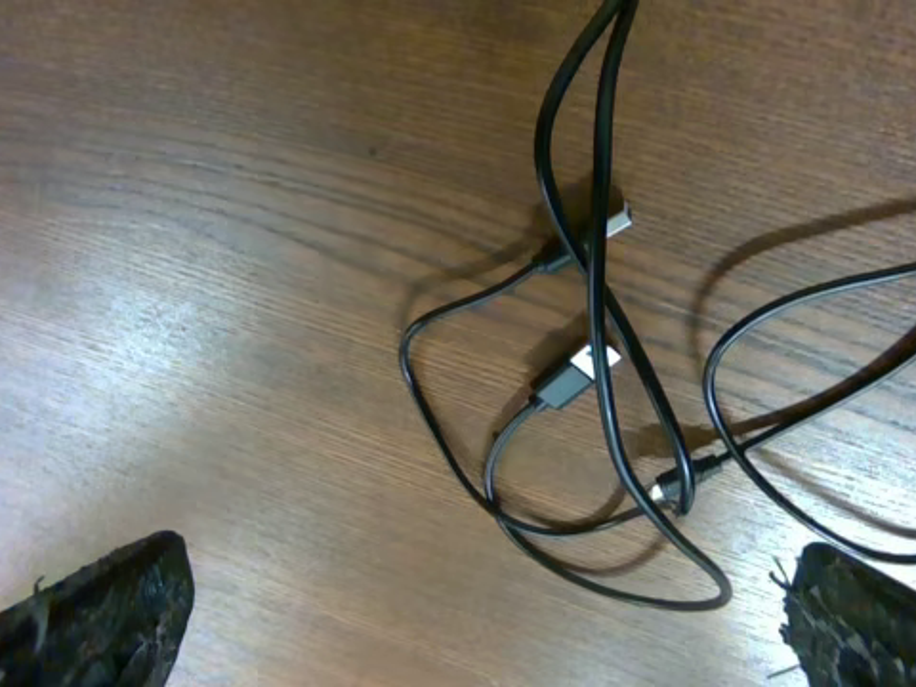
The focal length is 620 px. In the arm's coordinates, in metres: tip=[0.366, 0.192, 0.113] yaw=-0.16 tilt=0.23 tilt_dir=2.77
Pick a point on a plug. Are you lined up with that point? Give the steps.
Plug: at (567, 380)
Going straight down, the gripper lands at: (581, 315)
Error right in the image: about -0.003 m
Error up in the image: about -0.022 m
Image right, in the arm's axes = (cos(yaw), sin(yaw)) = (cos(-0.16), sin(-0.16)) = (0.987, -0.159)
Image up, in the arm's axes = (-sin(yaw), cos(yaw)) = (0.159, 0.987)
Move = error right * image right + error up * image up = -0.003 * (0.987, -0.159) + (-0.022) * (0.159, 0.987) = (-0.006, -0.021) m
New position = tip + move = (0.366, 0.192) + (-0.006, -0.021) = (0.360, 0.171) m
Distance to move = sqrt((-0.006)^2 + (-0.021)^2) = 0.022 m
Lined up (within 0.02 m)? 0.022 >= 0.02, so no
